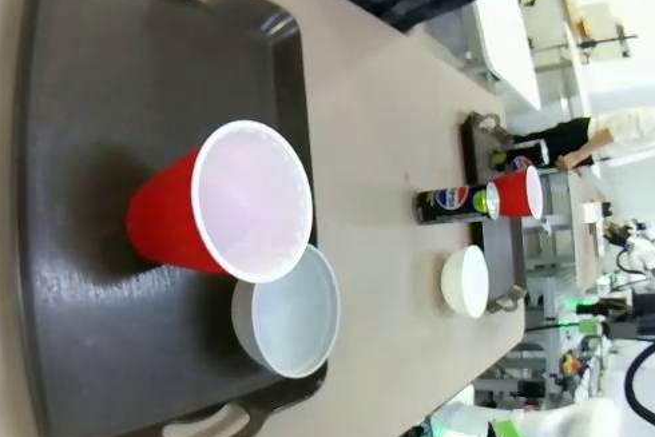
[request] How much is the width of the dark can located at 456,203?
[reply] 4.8 cm
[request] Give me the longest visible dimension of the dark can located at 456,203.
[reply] 12.7 cm
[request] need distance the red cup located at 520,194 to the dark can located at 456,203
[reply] 9.4 cm
